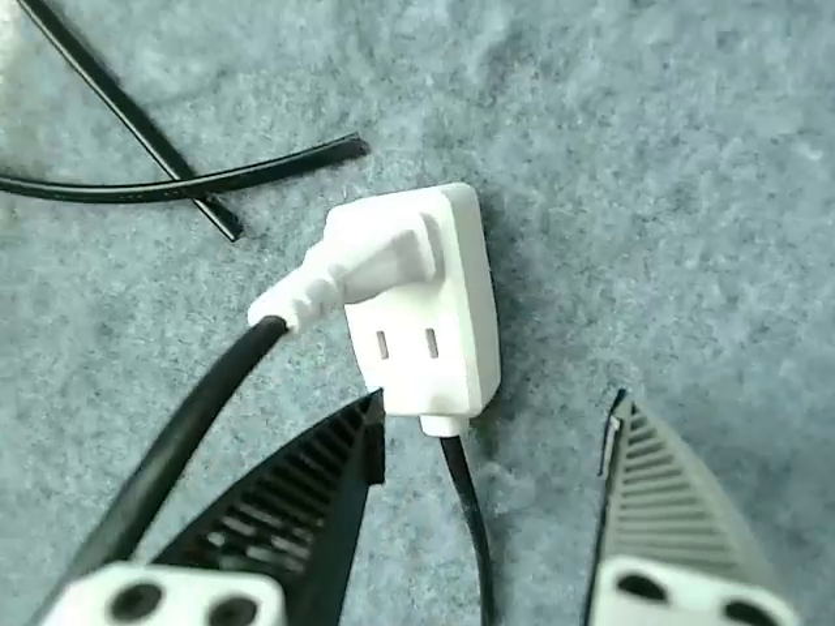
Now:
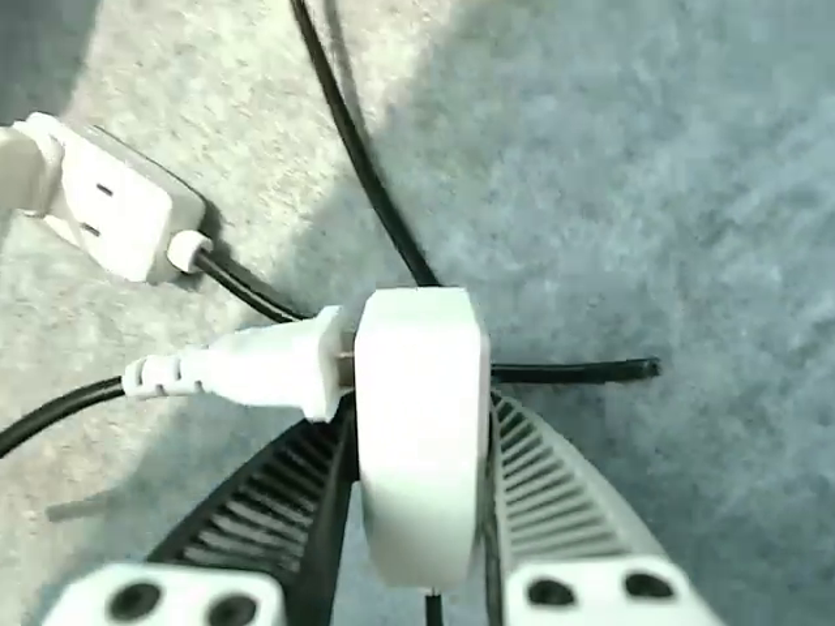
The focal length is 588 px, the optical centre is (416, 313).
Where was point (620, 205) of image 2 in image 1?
out of view
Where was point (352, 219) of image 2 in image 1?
[45, 62]
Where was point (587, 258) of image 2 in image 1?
[270, 41]
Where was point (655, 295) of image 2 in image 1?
[343, 64]
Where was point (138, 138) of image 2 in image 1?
out of view
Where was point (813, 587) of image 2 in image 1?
[562, 333]
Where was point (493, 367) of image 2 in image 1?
[212, 182]
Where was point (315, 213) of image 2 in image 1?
[10, 66]
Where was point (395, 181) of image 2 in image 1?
[72, 8]
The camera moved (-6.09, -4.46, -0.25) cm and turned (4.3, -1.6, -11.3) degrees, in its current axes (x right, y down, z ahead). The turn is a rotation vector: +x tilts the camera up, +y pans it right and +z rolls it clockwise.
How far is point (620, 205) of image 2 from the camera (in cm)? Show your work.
Match in image 1: out of view, so can't triangulate
Estimated depth ≈ 14.3 cm
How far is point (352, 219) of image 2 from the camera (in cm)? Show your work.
Match in image 1: (45, 62)
Lens distortion: small
Corrected for the turn = (45, 62) rotated by (-4.3, 1.6, 11.3) degrees = (128, 54)
Parallax in x = 128 - 352 = -224 px
Pixels from centre = 128 - 416 = -288 px
Depth = (focal length × move right - pixels from centre × move ahead) / parallax = (588 × (-6.09) - (-288) × (-0.25)) / (-224) = (-3580.92 - 72) / (-224) = -3652.92 / (-224) = 16.3 cm
